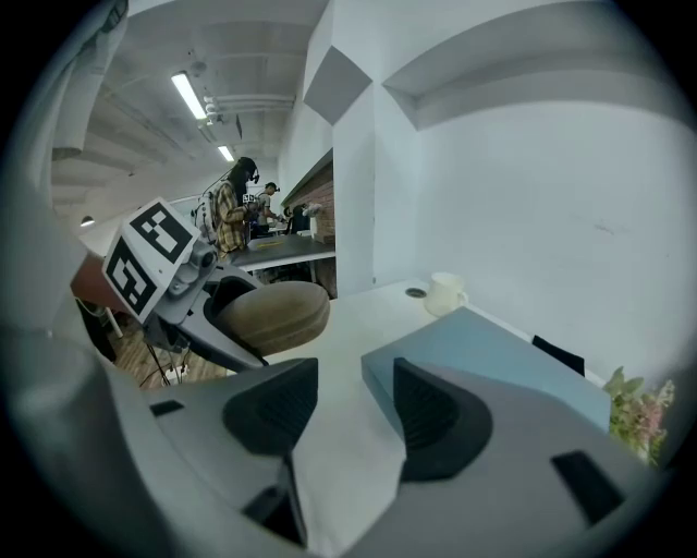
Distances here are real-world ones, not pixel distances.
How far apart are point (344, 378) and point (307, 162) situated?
1.79m

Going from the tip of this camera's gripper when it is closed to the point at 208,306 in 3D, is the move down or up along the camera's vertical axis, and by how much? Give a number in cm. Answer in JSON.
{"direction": "up", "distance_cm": 2.5}

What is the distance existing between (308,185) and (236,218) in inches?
45.43

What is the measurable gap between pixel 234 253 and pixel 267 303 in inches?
57.13

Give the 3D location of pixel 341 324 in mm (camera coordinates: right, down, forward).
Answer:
(-29, 108, 376)

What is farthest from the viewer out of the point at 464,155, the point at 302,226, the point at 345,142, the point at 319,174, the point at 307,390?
the point at 302,226

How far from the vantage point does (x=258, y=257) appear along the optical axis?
106.4cm

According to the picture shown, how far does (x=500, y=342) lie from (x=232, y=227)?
170.4 cm

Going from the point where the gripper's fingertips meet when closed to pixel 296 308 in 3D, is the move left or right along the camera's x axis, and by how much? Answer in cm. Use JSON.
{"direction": "left", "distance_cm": 4.5}

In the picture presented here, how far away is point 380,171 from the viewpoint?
487 millimetres

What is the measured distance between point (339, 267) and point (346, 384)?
792 mm

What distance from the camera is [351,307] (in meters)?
0.44

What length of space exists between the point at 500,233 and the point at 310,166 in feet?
5.08

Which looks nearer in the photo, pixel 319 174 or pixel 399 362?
pixel 399 362

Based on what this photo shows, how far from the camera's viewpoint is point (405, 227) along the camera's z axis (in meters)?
0.61

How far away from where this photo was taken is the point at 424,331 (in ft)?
0.82

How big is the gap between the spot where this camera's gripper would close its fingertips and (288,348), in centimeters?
7.1

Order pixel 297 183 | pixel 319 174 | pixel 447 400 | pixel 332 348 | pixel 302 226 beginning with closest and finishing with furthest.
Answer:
pixel 447 400 → pixel 332 348 → pixel 319 174 → pixel 297 183 → pixel 302 226

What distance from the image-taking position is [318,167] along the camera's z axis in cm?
130.3

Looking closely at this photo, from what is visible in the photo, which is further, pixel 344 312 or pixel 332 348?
pixel 344 312

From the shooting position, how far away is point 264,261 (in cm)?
102.4

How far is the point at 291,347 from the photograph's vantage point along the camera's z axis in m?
0.15

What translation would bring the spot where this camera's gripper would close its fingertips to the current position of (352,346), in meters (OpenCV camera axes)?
(0.004, 0.082, 0.205)

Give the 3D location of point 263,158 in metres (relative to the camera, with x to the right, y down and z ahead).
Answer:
(-2.659, -3.504, 3.795)

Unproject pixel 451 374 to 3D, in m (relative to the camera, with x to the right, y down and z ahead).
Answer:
(0.046, 0.045, 0.064)

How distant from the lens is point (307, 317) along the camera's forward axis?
14.3 cm

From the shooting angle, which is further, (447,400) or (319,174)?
(319,174)
